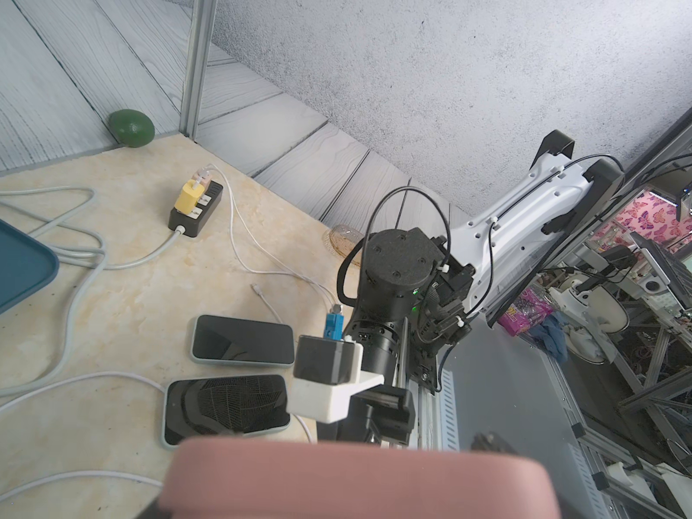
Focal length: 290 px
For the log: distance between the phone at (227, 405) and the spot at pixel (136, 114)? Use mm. 554 mm
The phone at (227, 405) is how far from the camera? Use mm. 354 mm
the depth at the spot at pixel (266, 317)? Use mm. 478 mm
